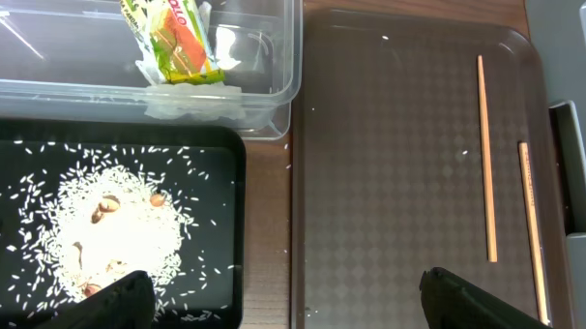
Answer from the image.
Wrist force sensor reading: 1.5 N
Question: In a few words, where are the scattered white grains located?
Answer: On the black tray at left

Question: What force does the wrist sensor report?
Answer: The wrist sensor reports a force of 1.5 N.

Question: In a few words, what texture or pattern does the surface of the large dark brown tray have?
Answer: A fine grid-like texture

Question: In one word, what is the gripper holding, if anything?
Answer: Nothing

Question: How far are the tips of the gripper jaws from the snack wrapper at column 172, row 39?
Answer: About 24.0 cm.

